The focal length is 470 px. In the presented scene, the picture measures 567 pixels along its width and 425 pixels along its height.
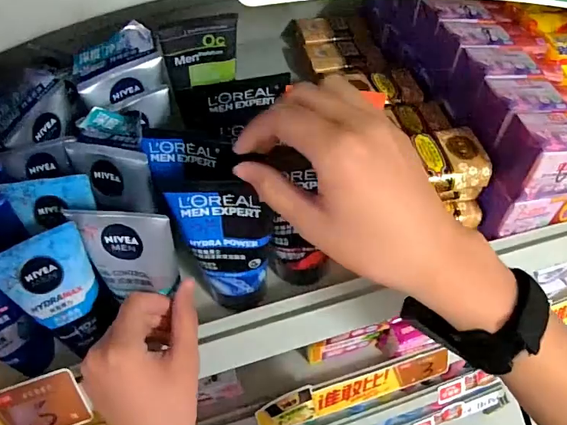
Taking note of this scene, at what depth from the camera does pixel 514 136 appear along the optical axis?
0.347m

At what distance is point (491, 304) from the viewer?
22.4 centimetres

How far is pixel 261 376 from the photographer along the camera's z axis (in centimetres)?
63.4

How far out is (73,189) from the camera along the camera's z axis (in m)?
0.307

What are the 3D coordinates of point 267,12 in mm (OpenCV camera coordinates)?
(-34, -281, 623)

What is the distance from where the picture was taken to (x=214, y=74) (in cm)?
41.5

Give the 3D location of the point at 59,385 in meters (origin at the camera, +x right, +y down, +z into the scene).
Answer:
(-0.186, 0.124, 0.330)

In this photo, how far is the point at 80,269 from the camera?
11.87 inches

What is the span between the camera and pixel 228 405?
0.607m

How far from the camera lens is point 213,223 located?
31.7 cm

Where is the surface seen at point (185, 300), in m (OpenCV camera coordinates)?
(-0.067, 0.057, 0.311)

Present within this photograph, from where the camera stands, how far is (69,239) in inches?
11.09
